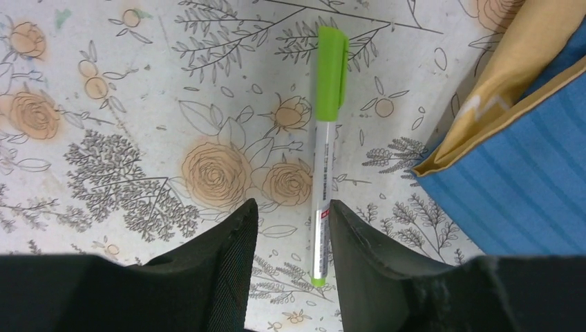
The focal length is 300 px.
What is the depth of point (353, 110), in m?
0.151
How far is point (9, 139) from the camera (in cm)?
17.0
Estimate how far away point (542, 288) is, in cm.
3.1
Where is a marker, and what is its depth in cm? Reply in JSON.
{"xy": [332, 39], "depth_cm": 13.2}
